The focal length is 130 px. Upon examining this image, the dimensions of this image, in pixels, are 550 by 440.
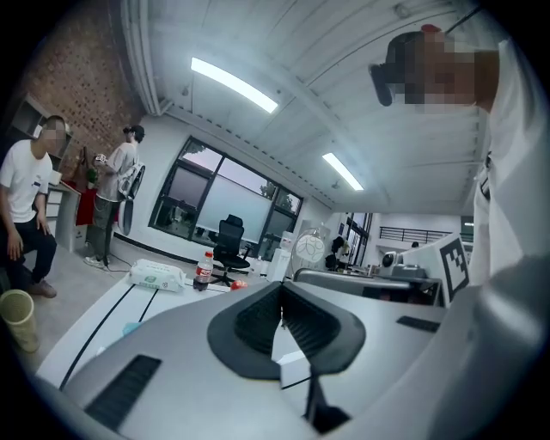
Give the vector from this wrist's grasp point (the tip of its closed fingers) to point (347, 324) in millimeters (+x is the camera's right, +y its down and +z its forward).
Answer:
(28, 0, -59)

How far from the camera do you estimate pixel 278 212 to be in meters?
3.679

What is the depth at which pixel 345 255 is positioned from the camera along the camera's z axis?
453.8cm

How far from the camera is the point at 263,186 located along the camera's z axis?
11.181ft

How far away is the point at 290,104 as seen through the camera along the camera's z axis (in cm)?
149.7

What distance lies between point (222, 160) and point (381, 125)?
3.131m

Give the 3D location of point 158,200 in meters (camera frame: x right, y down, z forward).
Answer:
(-2.455, -0.395, 2.122)

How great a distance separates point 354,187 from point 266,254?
2.731 meters

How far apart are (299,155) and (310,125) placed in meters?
0.890

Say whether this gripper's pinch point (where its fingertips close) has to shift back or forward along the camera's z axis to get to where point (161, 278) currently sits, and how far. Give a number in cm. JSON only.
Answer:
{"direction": "forward", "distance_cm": 20.8}

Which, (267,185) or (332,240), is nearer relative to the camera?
(267,185)

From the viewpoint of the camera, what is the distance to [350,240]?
458.4 centimetres

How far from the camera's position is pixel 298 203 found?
4.047 meters

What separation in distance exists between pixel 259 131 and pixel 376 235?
18.271 ft

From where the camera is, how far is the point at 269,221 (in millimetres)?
3530

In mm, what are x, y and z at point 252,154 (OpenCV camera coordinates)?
(-588, -1519, 2800)

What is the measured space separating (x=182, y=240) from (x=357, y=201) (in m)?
4.788

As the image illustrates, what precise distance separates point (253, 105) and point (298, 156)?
139.6 centimetres

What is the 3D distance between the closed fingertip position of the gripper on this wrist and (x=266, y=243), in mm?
3493

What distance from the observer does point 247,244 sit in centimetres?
324.5

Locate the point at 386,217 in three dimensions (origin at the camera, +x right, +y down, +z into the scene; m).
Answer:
(4.492, -0.080, 4.485)

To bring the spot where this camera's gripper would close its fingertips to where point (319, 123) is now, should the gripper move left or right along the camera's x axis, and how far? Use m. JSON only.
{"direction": "right", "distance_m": 0.625}

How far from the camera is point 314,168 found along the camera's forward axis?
2886 millimetres

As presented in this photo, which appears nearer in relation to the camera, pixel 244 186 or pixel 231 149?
pixel 231 149

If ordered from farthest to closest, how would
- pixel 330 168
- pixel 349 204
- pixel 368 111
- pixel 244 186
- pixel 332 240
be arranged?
1. pixel 332 240
2. pixel 349 204
3. pixel 244 186
4. pixel 330 168
5. pixel 368 111

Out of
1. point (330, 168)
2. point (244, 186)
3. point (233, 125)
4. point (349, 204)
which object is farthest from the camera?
point (349, 204)

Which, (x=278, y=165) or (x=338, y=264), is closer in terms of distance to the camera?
(x=278, y=165)
